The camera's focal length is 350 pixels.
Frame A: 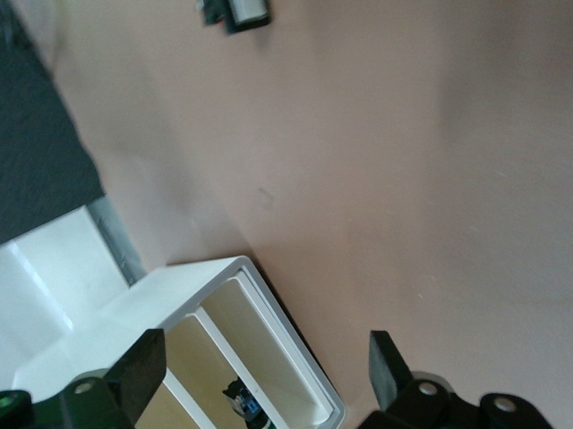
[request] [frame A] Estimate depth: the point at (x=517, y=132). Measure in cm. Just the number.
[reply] 18.0
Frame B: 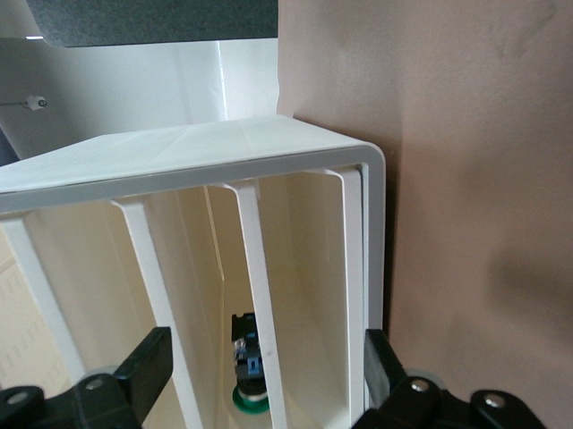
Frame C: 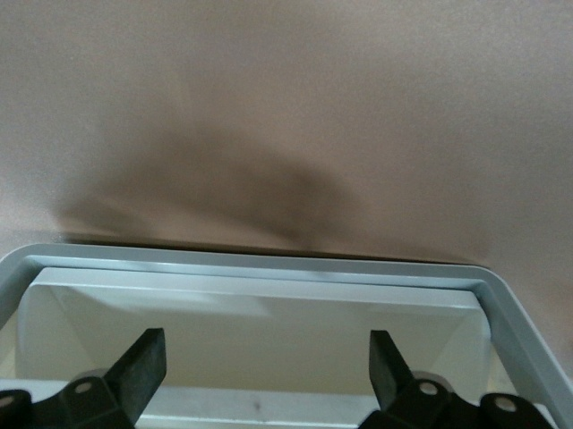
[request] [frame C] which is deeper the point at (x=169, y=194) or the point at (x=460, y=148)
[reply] point at (x=169, y=194)
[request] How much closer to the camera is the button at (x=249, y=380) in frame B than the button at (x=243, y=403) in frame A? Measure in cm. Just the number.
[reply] 14.2
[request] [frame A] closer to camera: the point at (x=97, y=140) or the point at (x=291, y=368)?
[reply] point at (x=291, y=368)
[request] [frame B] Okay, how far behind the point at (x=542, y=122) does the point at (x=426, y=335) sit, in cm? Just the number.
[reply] 9.3
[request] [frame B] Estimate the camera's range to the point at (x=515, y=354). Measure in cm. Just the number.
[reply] 13.6
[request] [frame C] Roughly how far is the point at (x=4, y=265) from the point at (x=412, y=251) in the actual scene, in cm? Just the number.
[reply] 22.7
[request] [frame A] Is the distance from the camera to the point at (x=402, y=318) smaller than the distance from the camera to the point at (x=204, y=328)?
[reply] Yes.
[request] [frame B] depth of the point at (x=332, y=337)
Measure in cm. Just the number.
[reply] 37.8
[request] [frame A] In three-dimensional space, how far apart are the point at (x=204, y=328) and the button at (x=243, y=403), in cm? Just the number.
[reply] 10.9
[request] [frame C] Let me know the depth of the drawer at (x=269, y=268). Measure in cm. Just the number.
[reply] 19.4
